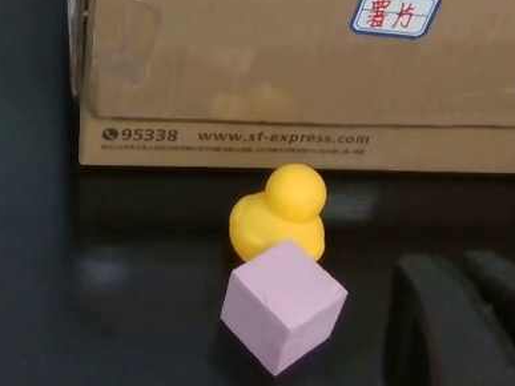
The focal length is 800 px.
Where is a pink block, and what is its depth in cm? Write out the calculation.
Pixel: (284, 304)
Edge pixels: (245, 264), (320, 344)
Size in pixels = √((320 − 245)² + (344 − 264)²) = 110 px
Actual size ≈ 5.0 cm
Depth = focal length × actual size / size in pixels = 800 × 5.0 / 110 = 36.4 cm
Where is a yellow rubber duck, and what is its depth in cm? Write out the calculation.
Pixel: (278, 214)
Edge pixels: (232, 212), (320, 212)
Size in pixels = 320 − 232 = 88 px
Actual size ≈ 4.3 cm
Depth = focal length × actual size / size in pixels = 800 × 4.3 / 88 = 39.1 cm
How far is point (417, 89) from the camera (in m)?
0.421
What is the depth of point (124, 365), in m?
0.351
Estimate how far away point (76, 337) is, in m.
0.360
